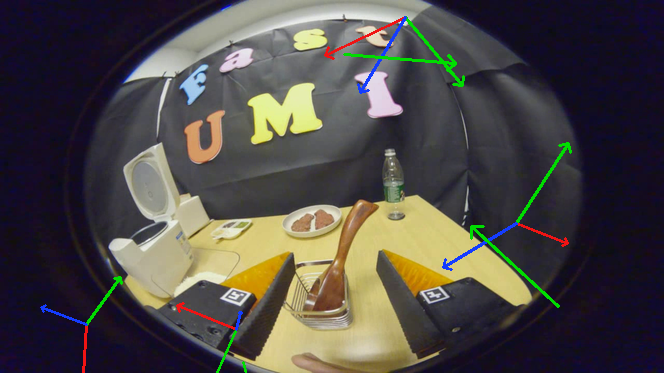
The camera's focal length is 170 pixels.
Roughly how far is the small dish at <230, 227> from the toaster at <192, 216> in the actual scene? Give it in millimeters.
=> 253
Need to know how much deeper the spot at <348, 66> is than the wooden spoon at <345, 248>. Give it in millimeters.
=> 404
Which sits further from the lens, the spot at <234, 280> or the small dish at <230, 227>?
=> small dish at <230, 227>
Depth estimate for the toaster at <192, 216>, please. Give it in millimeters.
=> 560
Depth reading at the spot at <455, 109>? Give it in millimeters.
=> 584
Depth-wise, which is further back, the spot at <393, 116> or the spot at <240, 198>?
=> spot at <240, 198>
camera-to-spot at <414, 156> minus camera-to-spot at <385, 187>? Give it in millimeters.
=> 222
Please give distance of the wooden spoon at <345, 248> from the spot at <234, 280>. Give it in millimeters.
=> 137
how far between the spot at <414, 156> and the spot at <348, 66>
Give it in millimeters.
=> 608
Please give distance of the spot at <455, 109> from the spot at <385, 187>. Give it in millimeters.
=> 676
